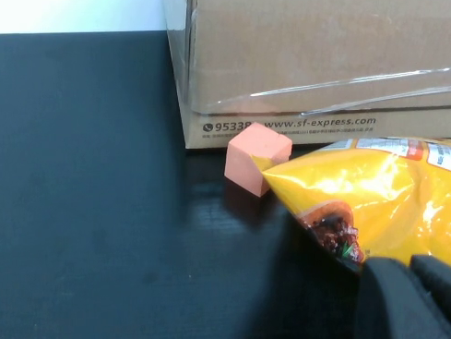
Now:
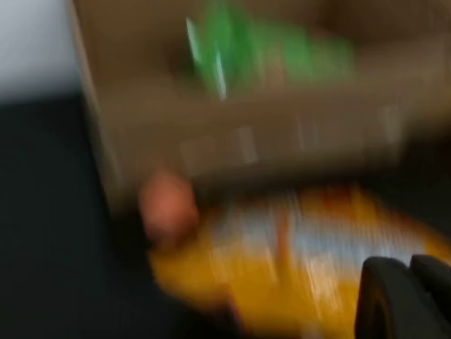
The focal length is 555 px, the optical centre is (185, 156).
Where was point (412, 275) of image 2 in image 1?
on the gripper
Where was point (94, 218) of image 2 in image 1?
[172, 168]
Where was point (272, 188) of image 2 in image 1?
hidden
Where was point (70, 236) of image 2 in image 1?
[144, 181]
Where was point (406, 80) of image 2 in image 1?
out of view
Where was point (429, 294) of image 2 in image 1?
on the gripper
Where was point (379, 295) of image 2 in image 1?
on the gripper
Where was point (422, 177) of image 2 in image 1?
out of view
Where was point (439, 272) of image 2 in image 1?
on the gripper
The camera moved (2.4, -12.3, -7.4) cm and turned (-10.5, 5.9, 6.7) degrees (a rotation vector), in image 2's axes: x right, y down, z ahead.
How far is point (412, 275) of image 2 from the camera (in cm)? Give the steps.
In image 1: it moves with the camera, so can't triangulate
Depth ≈ 10.0 cm
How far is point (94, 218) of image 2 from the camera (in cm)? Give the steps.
In image 1: (172, 168)
Lens distortion: small
Corrected for the turn = (172, 168) rotated by (10.5, -5.9, -6.7) degrees = (109, 70)
Shift in y = 70 - 218 = -148 px
Pixels from centre = 70 - 156 = -86 px
Depth = (focal length · move down - pixels from centre · move ahead) / shift = (555 · (-12.3) - (-86) · (-7.4)) / (-148) = (-6826.5 - 636.4) / (-148) = -7462.9 / (-148) = 50.4 cm
